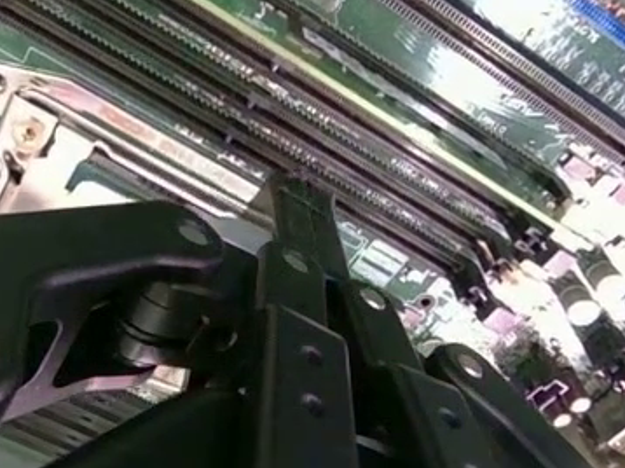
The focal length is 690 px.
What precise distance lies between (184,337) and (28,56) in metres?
0.085

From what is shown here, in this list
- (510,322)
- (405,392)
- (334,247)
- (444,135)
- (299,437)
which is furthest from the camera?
(510,322)

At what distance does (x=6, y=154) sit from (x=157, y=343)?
8.2cm

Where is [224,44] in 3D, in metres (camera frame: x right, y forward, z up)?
(-0.020, 0.152, 0.042)

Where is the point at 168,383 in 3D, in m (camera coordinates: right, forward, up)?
(-0.045, 0.211, -0.046)

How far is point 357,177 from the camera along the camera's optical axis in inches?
6.74

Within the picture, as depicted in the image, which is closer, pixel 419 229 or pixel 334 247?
pixel 334 247

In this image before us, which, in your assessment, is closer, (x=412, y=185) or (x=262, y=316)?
(x=262, y=316)

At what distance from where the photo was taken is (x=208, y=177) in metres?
0.172

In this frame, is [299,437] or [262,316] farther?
[262,316]

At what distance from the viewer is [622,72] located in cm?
16.6

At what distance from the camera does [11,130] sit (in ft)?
0.522

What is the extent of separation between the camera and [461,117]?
16.8 centimetres

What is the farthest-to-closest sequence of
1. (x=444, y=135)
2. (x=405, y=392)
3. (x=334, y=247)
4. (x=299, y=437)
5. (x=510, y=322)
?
(x=510, y=322) → (x=444, y=135) → (x=334, y=247) → (x=405, y=392) → (x=299, y=437)

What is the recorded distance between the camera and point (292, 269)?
0.120 metres

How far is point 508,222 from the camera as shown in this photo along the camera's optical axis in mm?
176

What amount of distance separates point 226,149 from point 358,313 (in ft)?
0.204

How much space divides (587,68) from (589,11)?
0.020 m

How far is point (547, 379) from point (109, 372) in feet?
0.443

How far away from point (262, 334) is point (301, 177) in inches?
3.20

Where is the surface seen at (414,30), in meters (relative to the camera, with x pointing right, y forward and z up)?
(0.022, 0.158, 0.045)

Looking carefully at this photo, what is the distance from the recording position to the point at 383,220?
179mm

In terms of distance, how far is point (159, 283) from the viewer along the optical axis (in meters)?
0.106
